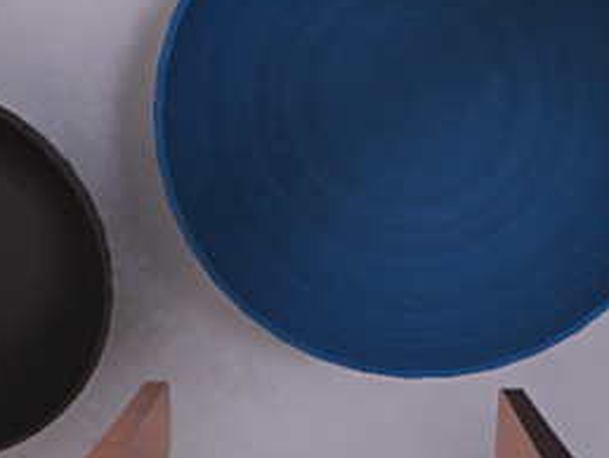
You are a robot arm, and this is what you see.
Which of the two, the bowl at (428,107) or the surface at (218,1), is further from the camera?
the bowl at (428,107)
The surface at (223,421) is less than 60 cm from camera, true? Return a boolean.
true
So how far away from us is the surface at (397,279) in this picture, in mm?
326 mm
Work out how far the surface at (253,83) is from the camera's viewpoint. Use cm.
31.0 cm
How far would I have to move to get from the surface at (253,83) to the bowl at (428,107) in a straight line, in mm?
75 mm
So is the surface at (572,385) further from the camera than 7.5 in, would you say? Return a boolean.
true
